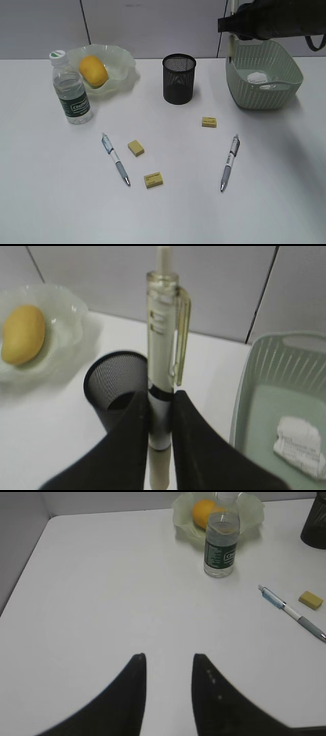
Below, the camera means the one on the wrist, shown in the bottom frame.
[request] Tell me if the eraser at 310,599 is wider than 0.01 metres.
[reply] yes
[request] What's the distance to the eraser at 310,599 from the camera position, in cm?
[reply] 43.8 centimetres
